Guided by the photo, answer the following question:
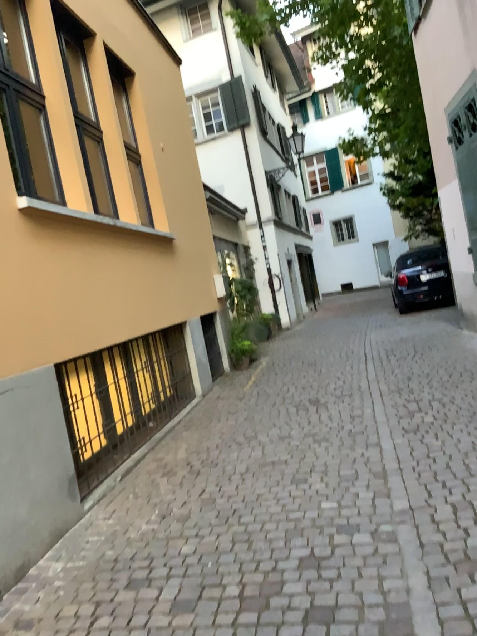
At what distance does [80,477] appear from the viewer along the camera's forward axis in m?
3.86

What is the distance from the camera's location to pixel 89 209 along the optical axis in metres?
4.70

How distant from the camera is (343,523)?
9.62 feet

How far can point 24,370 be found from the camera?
11.0ft

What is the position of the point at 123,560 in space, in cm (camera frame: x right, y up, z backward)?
(-58, -123, -293)

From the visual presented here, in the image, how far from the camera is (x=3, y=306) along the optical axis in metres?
3.26

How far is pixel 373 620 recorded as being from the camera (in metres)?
2.14

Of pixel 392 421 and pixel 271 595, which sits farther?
pixel 392 421

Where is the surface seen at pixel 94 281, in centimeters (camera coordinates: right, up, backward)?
(-114, 29, -454)

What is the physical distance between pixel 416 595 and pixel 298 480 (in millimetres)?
1407

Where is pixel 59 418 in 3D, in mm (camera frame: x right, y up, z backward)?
(-1138, -640, -3670)

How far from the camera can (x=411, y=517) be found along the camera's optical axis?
9.40 ft

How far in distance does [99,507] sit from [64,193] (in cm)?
236

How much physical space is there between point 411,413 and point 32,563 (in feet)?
9.65

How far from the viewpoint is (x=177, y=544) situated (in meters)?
2.99

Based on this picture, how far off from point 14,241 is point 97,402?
1543 millimetres

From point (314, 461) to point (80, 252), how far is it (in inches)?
91.6

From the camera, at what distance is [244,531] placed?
119 inches

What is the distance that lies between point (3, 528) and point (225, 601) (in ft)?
4.10
